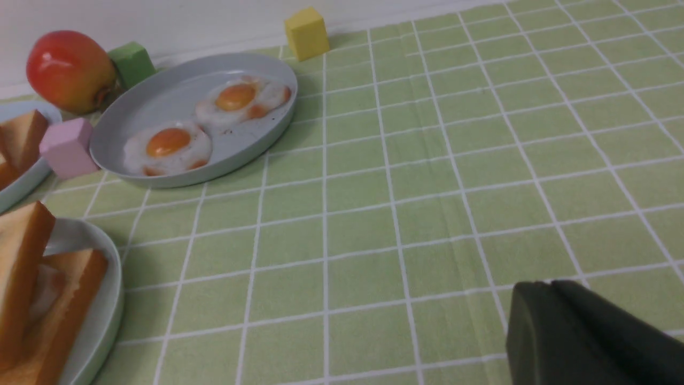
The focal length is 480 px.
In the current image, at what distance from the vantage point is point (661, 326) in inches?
9.37

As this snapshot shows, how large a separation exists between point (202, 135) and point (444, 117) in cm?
20.8

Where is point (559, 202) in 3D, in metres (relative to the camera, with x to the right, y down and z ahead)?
(0.129, 0.001, 0.305)

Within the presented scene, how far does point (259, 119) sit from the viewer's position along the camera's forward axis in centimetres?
43.2

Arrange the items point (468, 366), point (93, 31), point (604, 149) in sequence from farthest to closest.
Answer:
point (93, 31) > point (604, 149) > point (468, 366)

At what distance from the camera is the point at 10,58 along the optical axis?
22.21 inches

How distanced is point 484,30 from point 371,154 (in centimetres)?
20.4

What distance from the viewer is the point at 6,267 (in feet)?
0.924

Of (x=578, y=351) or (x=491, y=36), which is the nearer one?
(x=578, y=351)

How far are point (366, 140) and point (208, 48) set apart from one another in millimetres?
279

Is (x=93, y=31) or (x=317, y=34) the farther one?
(x=93, y=31)

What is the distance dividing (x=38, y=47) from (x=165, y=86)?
4.47 inches

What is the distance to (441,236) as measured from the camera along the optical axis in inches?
11.92

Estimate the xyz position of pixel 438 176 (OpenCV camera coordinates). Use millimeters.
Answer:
(61, -17, 341)

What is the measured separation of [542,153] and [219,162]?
0.234 m

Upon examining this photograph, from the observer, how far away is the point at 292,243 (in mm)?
321

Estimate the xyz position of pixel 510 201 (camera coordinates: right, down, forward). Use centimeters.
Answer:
(10.2, 0.0, 31.3)

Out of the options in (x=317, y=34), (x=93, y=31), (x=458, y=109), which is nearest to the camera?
(x=458, y=109)

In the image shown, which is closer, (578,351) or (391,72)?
(578,351)

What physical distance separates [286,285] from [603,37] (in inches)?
13.83

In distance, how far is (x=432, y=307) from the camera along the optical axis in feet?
0.881

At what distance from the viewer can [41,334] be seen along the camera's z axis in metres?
0.280

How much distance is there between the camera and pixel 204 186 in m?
0.381
